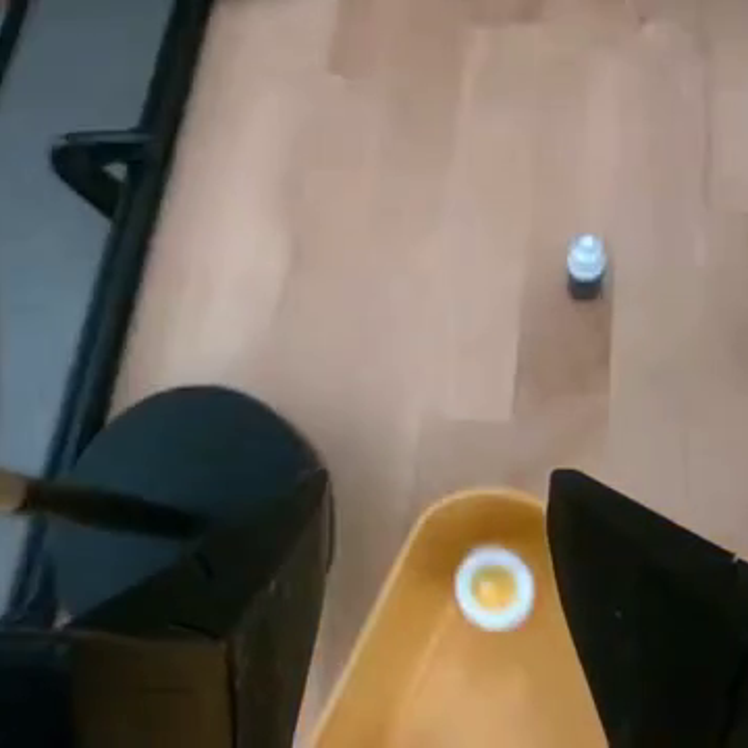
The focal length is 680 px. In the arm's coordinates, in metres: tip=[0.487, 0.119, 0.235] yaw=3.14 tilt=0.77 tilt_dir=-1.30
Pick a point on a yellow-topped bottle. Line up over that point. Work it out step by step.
Yellow-topped bottle: pixel (493, 589)
Going straight down, the gripper lands at: (512, 578)
Error right in the image ≈ -0.006 m
Error up in the image ≈ -0.003 m
Image right, in the arm's axes = (cos(yaw), sin(yaw)) = (cos(3.14), sin(3.14)) = (-1.000, 0.002)
Image up, in the arm's axes = (-sin(yaw), cos(yaw)) = (-0.002, -1.000)
Move = error right × image right + error up × image up = -0.006 × (-1.000, 0.002) + (-0.003) × (-0.002, -1.000) = (0.006, 0.003) m
Target = tip + move = (0.487, 0.119) + (0.006, 0.003) = (0.493, 0.122) m
Distance to move = √(0.006² + 0.003²) = 0.007 m
Already lined up (within 0.02 m)? 0.007 < 0.02, so yes
